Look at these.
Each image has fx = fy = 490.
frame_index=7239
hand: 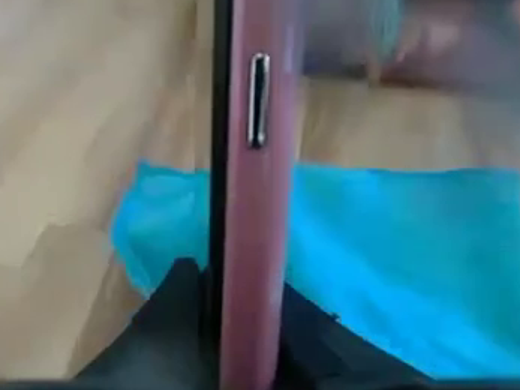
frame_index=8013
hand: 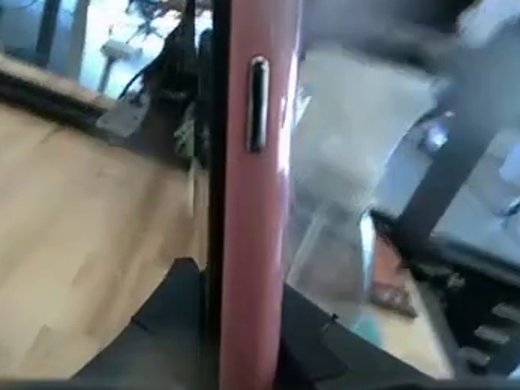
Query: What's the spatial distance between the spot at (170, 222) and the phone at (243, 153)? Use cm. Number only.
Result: 46.5
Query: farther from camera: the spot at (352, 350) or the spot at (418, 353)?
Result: spot at (418, 353)
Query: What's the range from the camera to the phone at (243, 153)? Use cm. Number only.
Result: 6.5
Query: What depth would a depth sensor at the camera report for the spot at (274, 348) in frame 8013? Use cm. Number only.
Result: 6.8
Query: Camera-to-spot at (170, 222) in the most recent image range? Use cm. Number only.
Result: 51.9
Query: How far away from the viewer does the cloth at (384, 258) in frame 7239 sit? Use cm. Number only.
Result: 25.1
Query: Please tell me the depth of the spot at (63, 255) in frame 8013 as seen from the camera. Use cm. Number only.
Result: 40.6
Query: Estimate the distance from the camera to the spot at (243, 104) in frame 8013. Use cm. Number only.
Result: 6.4
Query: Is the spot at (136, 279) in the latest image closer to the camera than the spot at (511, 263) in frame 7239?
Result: nope
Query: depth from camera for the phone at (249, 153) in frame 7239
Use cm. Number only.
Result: 6.3
